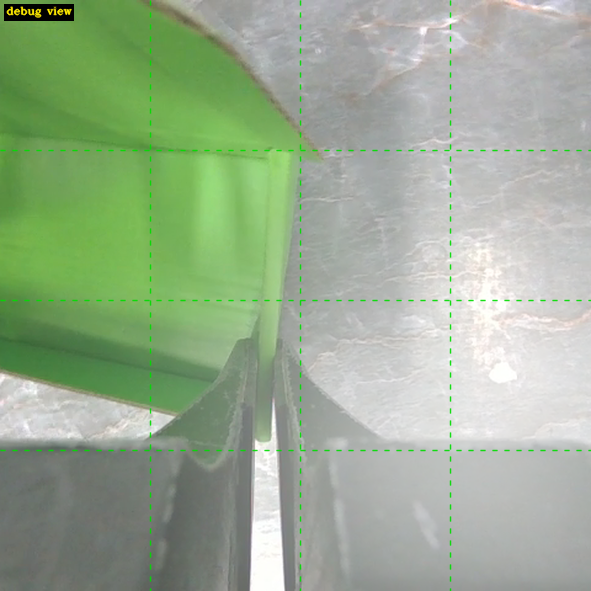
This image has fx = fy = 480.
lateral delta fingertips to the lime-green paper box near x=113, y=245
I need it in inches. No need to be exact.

Left 2 in.

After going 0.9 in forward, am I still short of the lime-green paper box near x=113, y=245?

Yes.

